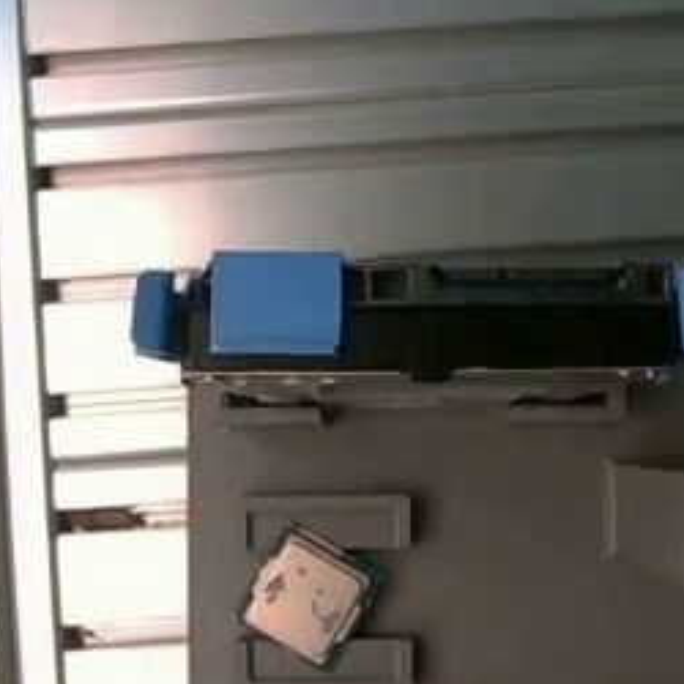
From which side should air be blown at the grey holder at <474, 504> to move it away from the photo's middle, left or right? Left
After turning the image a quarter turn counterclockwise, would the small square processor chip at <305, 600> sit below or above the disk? Below
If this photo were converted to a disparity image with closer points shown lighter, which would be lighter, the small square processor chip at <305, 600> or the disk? The disk
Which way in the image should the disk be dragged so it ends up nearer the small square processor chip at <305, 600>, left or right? Left
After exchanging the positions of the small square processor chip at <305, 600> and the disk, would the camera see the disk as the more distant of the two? Yes
